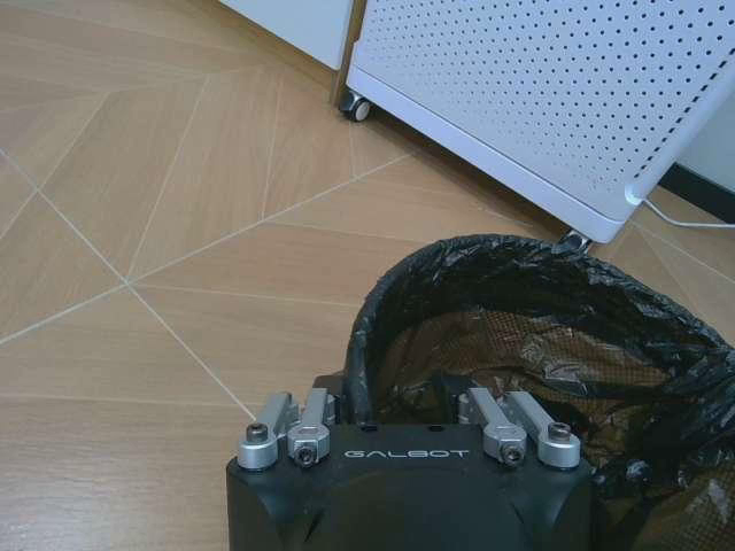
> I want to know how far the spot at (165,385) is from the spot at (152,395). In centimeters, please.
1.6
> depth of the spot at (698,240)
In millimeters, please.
899
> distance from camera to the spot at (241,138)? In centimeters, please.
76.9
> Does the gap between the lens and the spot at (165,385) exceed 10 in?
Yes.
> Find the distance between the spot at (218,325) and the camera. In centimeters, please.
50.7
